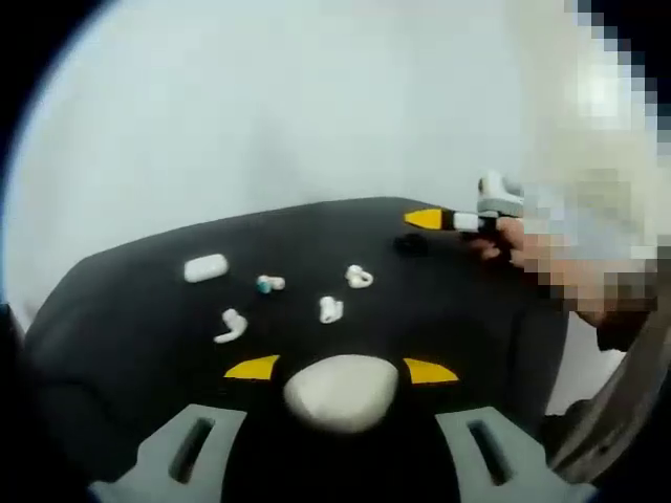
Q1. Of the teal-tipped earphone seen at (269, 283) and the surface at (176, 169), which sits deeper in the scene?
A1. surface at (176, 169)

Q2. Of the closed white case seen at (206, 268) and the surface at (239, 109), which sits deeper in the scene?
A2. surface at (239, 109)

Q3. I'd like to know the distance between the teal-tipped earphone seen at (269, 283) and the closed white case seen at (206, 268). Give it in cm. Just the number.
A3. 9.5

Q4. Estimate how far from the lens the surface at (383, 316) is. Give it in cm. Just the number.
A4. 19.1

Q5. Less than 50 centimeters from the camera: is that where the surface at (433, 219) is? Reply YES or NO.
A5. YES

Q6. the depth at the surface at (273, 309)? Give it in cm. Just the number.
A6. 19.7

